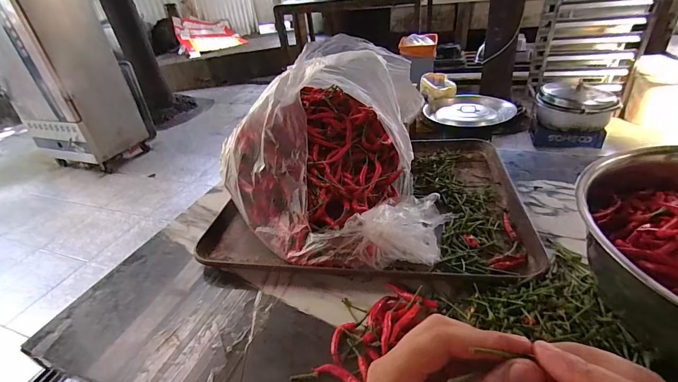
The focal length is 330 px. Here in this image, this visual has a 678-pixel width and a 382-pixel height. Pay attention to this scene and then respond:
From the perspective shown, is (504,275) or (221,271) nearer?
(504,275)

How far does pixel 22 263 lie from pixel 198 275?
6.391 ft

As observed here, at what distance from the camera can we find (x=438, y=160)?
59.7 cm

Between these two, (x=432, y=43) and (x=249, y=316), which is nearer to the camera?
(x=249, y=316)

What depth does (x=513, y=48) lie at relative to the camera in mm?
2053

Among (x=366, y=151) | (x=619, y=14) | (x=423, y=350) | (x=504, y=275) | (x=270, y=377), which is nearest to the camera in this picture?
(x=423, y=350)

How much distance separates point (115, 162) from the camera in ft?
7.762

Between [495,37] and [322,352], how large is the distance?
231.9 centimetres

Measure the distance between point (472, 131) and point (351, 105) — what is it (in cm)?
168.0

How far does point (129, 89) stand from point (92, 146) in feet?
1.541

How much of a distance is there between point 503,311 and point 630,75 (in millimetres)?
2379

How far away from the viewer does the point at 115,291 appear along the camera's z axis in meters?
0.429

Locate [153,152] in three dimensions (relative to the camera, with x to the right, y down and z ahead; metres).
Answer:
(-1.448, -0.299, 2.577)

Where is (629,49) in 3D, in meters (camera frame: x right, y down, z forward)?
(1.822, -0.885, 2.079)

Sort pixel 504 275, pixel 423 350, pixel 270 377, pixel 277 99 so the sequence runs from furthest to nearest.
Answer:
pixel 277 99, pixel 504 275, pixel 270 377, pixel 423 350

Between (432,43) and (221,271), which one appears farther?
(432,43)

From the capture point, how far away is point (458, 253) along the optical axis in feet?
1.368

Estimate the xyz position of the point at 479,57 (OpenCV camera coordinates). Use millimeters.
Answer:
(1090, -1029, 2560)

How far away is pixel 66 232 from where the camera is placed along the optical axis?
1877 millimetres

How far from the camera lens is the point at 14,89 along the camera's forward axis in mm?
2029

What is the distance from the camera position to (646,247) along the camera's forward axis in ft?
0.938

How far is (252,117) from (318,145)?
0.120 metres

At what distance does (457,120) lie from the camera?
6.664 ft
